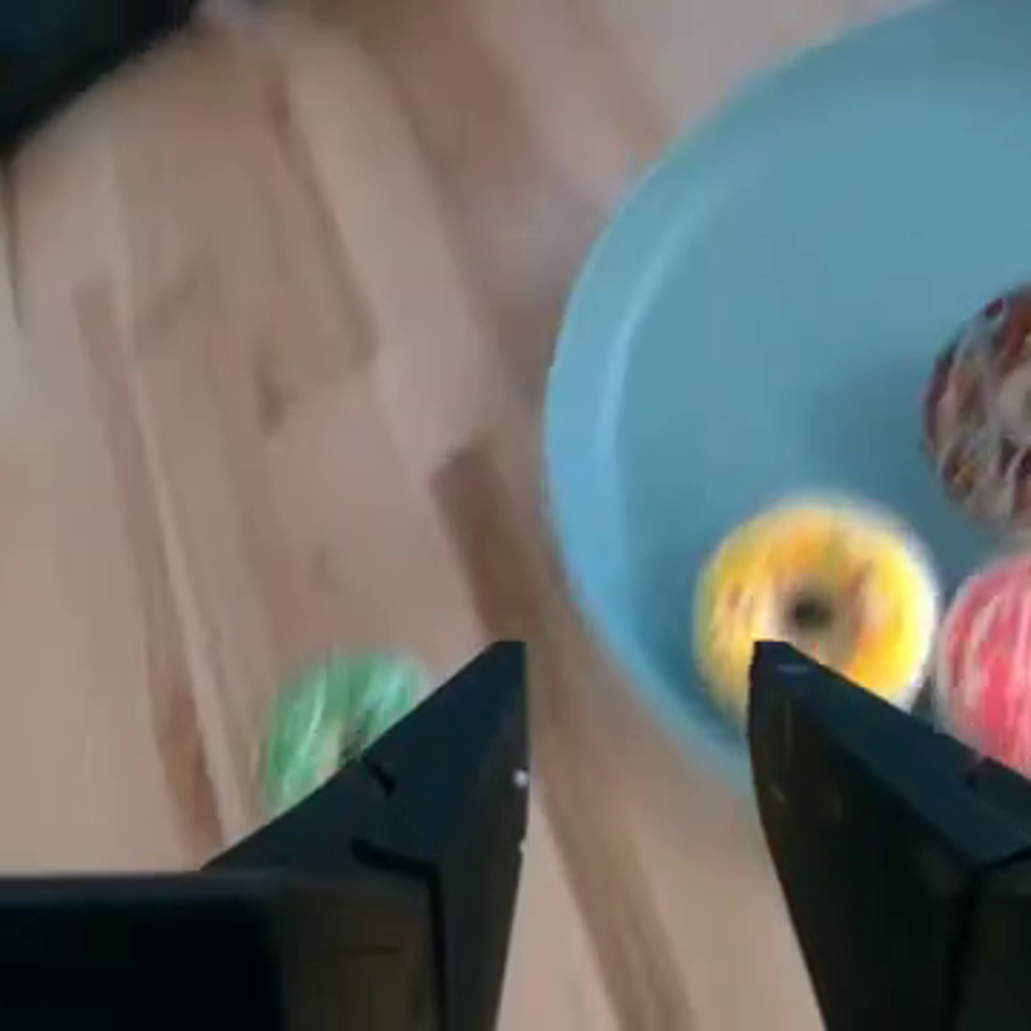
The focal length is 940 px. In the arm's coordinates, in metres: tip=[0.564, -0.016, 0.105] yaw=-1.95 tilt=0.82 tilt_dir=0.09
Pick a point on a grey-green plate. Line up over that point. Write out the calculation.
Grey-green plate: at (831, 259)
Where the gripper would land: (814, 756)
Error right in the picture ≈ 0.016 m
Error up in the picture ≈ 0.112 m
Picture right, in the arm's axes = (cos(yaw), sin(yaw)) = (cos(-1.95), sin(-1.95)) = (-0.370, -0.929)
Picture up, in the arm's axes = (-sin(yaw), cos(yaw)) = (0.929, -0.370)
Move = error right × picture right + error up × picture up = 0.016 × (-0.370, -0.929) + 0.112 × (0.929, -0.370) = (0.098, -0.056) m
New position = tip + move = (0.564, -0.016) + (0.098, -0.056) = (0.662, -0.072) m
Distance to move = √(0.098² + (-0.056)²) = 0.113 m
Lined up already (within 0.02 m)? 0.113 ≥ 0.02, so no
